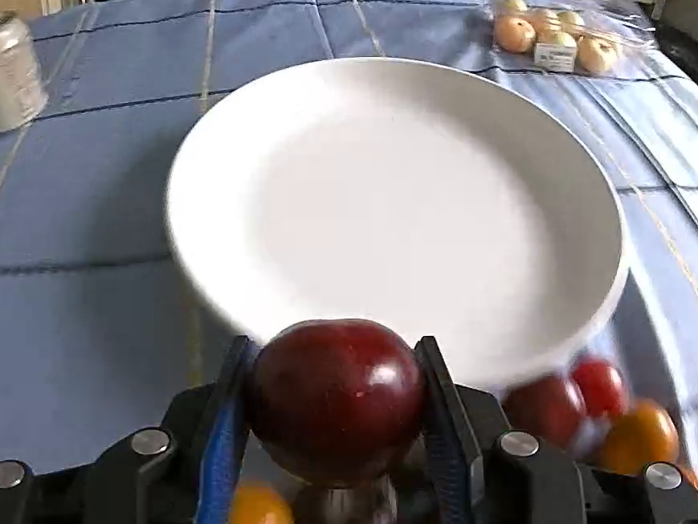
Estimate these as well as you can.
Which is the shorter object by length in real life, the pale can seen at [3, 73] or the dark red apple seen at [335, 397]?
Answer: the dark red apple
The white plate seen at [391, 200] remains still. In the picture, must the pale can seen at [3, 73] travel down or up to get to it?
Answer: down
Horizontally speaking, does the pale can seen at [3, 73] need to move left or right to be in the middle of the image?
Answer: right
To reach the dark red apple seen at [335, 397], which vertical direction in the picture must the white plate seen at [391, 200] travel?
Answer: down
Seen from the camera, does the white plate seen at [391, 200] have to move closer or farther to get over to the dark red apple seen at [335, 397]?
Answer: closer
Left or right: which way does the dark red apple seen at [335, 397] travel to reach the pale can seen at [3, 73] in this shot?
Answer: left
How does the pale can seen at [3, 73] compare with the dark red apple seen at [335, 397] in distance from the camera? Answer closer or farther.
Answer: farther
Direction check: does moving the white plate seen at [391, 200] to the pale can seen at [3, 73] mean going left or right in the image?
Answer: left
